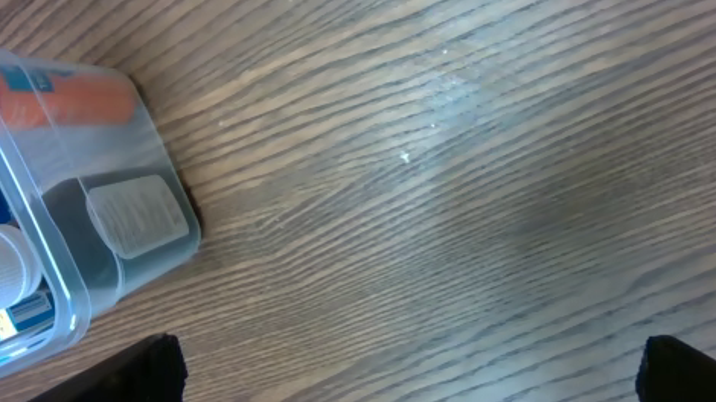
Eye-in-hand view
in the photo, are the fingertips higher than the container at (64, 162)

no

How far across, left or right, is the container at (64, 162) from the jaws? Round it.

left by 6 in

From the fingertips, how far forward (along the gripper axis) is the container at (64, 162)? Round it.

about 4 in

